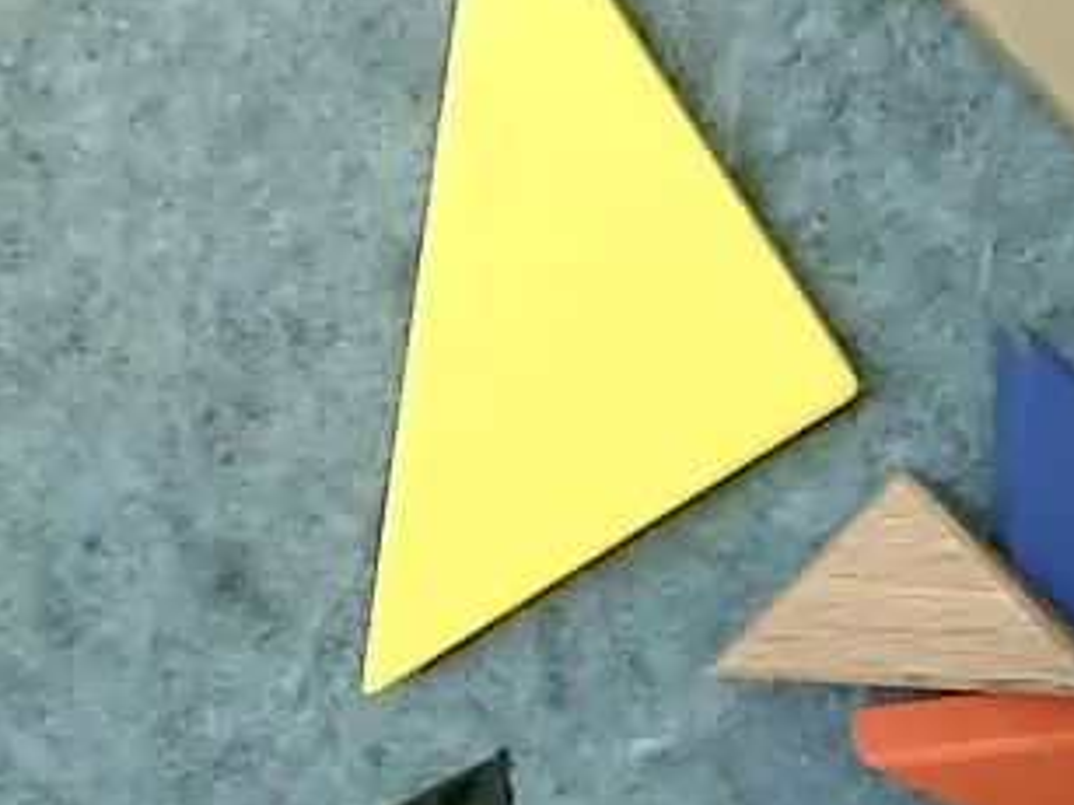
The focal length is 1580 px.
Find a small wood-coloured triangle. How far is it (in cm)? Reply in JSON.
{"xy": [914, 603], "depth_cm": 17.5}
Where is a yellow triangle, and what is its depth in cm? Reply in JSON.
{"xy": [575, 299], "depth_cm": 16.4}
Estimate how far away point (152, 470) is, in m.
0.18
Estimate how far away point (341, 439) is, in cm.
18.0
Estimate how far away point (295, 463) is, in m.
0.18
